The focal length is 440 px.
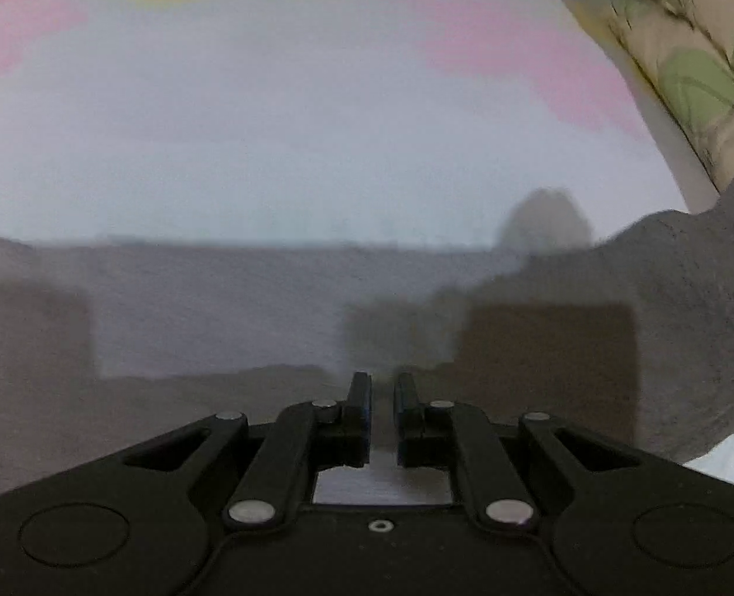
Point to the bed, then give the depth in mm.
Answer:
(320, 133), 259 mm

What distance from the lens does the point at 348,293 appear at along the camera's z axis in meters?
0.216

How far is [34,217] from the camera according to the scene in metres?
0.178

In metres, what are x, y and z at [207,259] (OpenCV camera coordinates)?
(-0.077, -0.018, 0.202)

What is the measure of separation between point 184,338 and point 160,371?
0.019 m

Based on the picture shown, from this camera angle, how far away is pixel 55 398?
0.502 feet

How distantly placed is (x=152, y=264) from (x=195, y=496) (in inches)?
6.04

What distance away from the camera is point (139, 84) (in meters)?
0.242

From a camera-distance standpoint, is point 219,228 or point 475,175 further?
point 475,175

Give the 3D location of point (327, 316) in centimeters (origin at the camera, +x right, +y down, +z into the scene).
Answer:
(-1.9, 0.9, 20.8)

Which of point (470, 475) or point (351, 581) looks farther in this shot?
point (470, 475)

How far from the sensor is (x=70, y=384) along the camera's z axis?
158mm

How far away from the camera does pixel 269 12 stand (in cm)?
32.6

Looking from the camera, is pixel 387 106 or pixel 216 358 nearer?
pixel 216 358

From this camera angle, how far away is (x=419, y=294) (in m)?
0.227

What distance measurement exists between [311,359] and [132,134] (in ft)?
0.553

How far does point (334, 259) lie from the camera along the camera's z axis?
22.2 cm

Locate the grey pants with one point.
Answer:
(700, 322)
